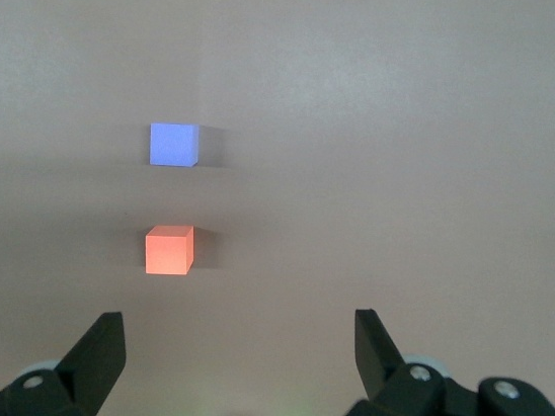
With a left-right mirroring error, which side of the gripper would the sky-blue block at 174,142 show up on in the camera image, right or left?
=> right
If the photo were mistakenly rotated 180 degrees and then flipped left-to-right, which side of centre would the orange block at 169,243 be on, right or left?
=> left
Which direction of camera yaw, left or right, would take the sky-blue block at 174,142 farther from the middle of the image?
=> right
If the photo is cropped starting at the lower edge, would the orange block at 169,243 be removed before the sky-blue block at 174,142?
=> yes
